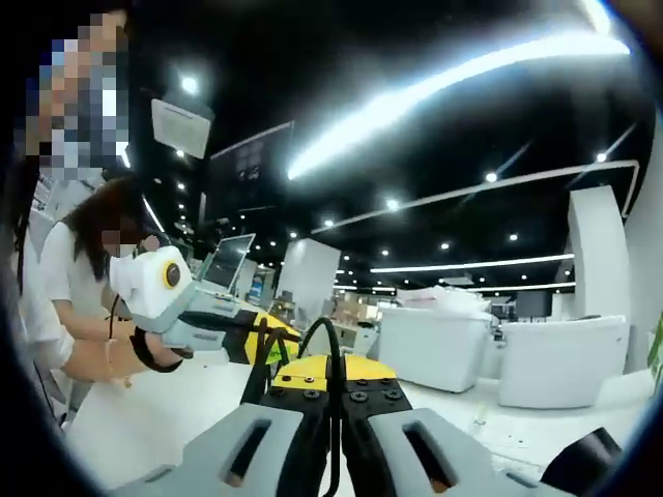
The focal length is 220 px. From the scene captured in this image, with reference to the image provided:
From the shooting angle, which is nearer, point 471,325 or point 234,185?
point 471,325

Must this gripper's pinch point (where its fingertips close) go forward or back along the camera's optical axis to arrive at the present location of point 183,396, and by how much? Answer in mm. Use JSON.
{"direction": "forward", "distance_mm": 104}

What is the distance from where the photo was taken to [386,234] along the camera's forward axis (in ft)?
15.627

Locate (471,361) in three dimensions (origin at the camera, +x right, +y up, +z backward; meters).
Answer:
(0.408, -0.358, -0.537)

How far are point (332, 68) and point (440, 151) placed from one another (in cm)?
161.4

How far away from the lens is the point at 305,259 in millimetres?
5209

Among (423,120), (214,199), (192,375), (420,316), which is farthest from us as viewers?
(423,120)

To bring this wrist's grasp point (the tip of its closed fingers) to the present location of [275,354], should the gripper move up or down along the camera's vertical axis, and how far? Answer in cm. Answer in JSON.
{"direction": "down", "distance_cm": 3.7}

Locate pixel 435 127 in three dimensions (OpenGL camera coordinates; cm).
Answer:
(104.4, 136.5, -203.5)

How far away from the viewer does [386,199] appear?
3583 mm

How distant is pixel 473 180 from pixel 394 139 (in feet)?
4.179

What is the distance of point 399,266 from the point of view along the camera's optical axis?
5.474 meters

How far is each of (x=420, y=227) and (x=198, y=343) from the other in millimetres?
4375

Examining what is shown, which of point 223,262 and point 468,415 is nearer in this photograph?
point 468,415

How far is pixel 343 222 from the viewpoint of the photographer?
4.461 metres

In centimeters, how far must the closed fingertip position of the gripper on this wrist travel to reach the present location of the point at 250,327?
11.4

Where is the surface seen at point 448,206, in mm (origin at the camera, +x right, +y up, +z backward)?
(1777, 717, -3354)

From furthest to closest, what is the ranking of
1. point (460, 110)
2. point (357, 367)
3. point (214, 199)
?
point (460, 110), point (214, 199), point (357, 367)

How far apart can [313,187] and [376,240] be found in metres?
2.111

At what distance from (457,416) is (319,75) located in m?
2.505

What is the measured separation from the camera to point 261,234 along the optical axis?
5.501m

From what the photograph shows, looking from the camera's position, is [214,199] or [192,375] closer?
[192,375]

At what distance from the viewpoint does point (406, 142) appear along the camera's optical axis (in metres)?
2.373

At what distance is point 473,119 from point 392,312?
2223 mm

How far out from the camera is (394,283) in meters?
5.565

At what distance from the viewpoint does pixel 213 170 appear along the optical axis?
953mm

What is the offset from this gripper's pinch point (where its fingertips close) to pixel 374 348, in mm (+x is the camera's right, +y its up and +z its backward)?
(306, -942, -1891)
